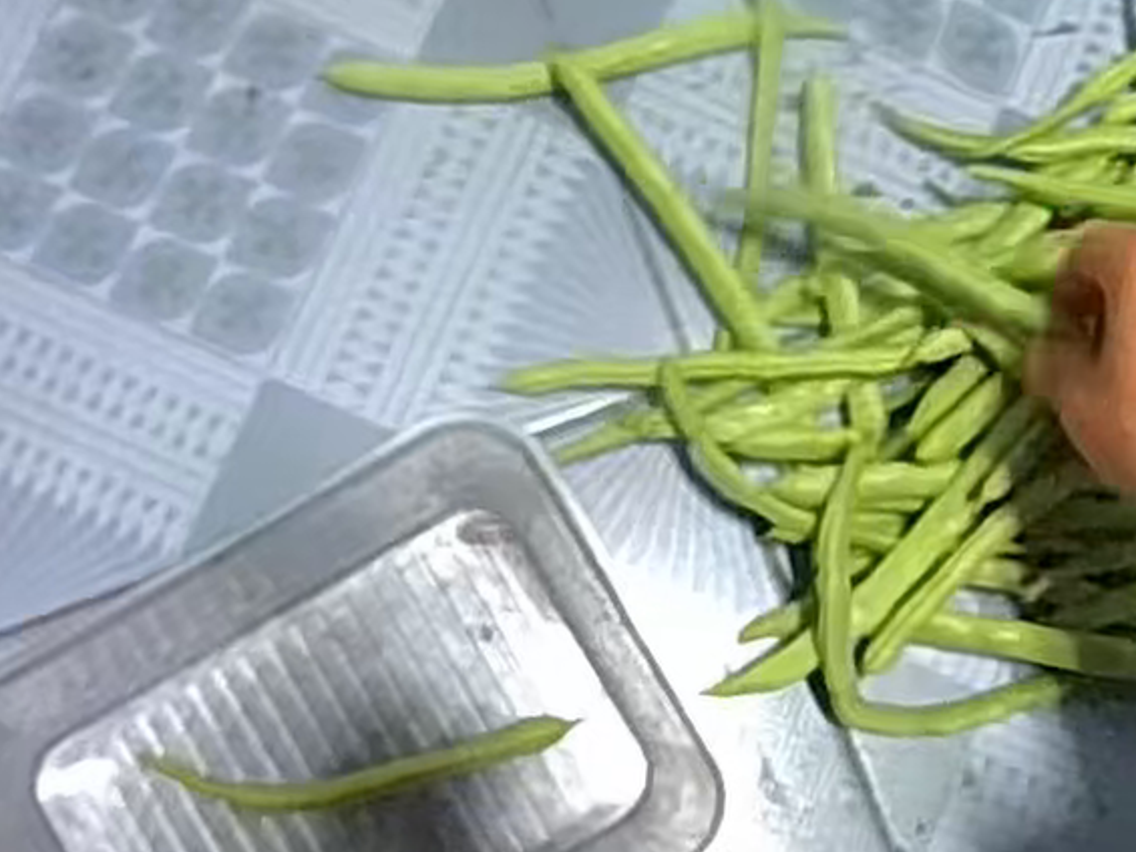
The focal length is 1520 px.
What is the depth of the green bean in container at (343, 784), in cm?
55.2
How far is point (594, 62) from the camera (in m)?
0.566
